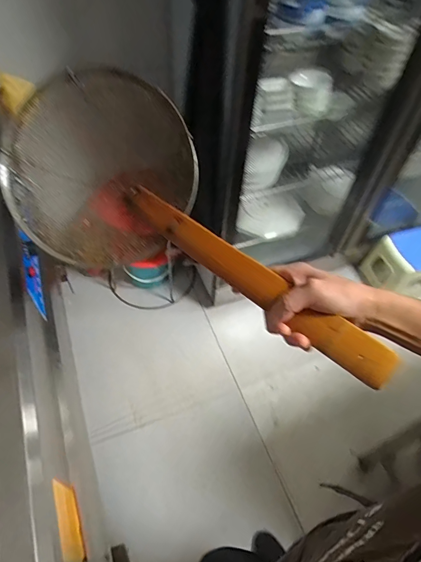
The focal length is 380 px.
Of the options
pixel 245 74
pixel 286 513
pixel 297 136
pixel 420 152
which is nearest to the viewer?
pixel 245 74

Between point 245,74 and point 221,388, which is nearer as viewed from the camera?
point 245,74

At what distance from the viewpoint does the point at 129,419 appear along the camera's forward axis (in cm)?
127.9

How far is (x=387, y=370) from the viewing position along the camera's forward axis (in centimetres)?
33.7

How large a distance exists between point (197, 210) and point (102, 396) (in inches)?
27.98

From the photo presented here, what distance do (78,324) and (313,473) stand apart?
0.954 meters

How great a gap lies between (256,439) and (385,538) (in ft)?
3.459

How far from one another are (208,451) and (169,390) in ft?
0.794

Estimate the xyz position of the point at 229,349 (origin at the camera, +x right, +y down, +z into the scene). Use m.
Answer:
(0.070, 0.255, 1.427)

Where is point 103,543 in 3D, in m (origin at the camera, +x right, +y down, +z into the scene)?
(-0.247, 0.604, 0.878)

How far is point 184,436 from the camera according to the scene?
1.284 m

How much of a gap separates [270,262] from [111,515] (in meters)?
0.995

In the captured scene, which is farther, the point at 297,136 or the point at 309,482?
the point at 297,136

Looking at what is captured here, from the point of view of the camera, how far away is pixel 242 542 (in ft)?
3.712

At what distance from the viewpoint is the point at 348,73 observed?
126.1 cm

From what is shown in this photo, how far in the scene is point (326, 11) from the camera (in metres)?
0.847

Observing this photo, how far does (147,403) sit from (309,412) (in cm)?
55.7

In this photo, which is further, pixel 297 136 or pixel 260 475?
pixel 297 136

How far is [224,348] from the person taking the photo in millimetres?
1434

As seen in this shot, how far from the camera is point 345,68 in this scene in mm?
1243

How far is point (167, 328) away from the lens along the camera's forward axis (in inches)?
58.37

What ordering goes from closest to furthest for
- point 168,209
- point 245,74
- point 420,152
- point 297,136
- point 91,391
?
point 168,209
point 245,74
point 91,391
point 297,136
point 420,152

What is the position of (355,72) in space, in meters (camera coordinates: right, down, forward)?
(0.468, -0.673, 1.229)
